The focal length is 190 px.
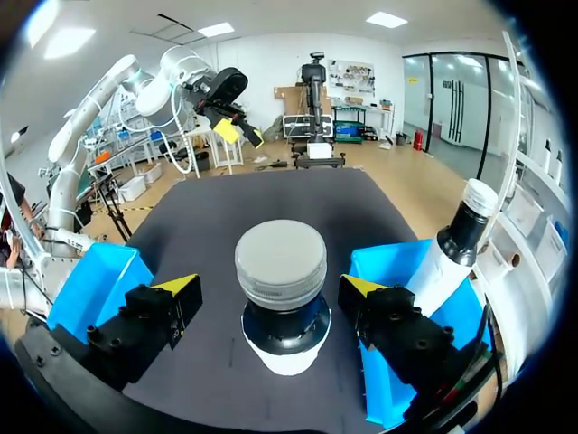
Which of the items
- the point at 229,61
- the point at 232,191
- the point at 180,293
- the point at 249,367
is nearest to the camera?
the point at 180,293

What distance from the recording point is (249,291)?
7.3 centimetres

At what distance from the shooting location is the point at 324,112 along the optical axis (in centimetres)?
302.5

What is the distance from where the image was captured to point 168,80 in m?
0.317

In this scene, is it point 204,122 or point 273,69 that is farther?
point 204,122

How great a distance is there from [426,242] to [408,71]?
193.56 inches

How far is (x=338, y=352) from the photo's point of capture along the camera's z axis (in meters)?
0.182

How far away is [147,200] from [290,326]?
8.821 feet

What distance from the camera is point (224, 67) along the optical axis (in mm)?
3038

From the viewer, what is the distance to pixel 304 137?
325.9 centimetres

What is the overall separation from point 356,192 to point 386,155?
2.942 metres

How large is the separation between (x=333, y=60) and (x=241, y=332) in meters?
4.462

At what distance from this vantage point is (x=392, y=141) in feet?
10.461

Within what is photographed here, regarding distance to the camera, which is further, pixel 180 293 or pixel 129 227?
pixel 129 227

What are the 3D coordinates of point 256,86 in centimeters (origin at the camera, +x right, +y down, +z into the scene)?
(-46.1, -259.1, 332.2)

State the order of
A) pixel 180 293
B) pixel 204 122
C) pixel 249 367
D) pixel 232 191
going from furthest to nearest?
pixel 204 122 > pixel 232 191 > pixel 249 367 > pixel 180 293

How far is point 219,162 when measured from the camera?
276.4cm

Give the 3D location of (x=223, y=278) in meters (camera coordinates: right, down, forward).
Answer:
(-0.092, 0.112, 0.297)

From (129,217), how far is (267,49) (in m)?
3.865

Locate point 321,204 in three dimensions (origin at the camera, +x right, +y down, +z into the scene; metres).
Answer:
(0.103, -0.017, 0.454)

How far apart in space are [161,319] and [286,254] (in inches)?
2.35

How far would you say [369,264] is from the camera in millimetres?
239

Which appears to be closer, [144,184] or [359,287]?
[359,287]
